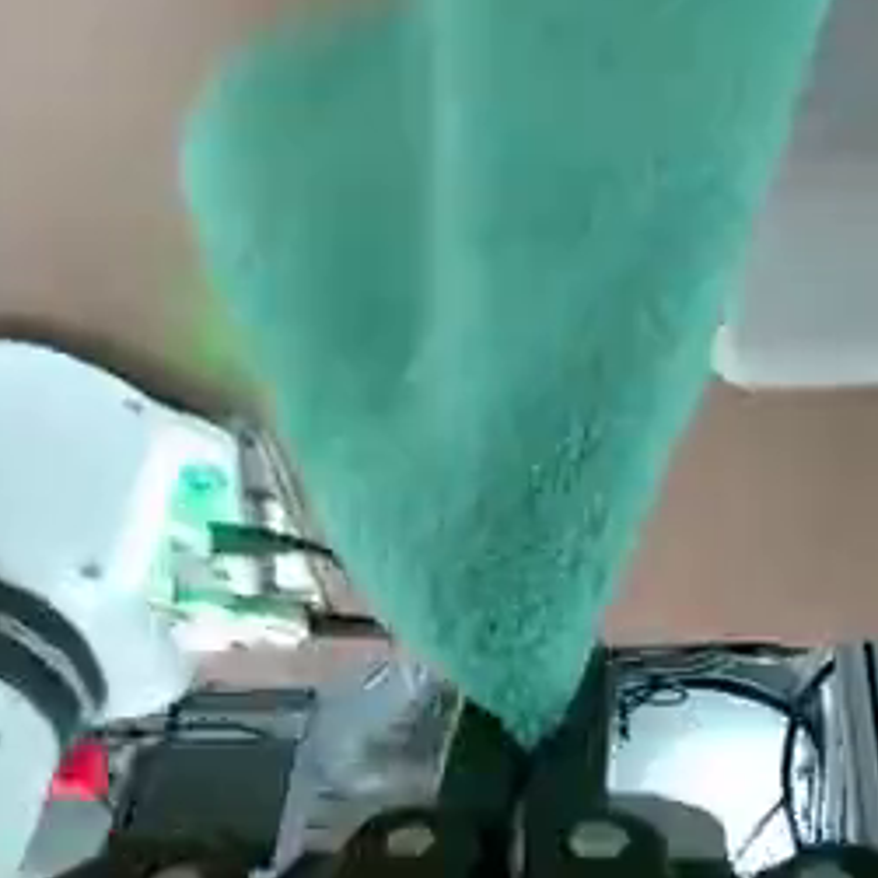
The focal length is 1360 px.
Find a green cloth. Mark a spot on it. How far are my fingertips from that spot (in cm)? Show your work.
Where the fingertips would meet: pixel (546, 729), depth ≈ 15.6 cm
Green cloth: pixel (477, 190), depth ≈ 17.9 cm
Forward = object depth - fingertip depth = 17.9 - 15.6 = 2.3 cm
Right of the fingertips ≈ -1.0 cm
Down from the fingertips ≈ -6.4 cm
Straight-line distance = √(forward² + right² + down²) = √(2.3² + (-1.0)² + (-6.4)²) = 6.9 cm
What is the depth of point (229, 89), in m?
0.196
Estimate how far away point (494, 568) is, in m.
0.157
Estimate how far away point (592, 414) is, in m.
0.169
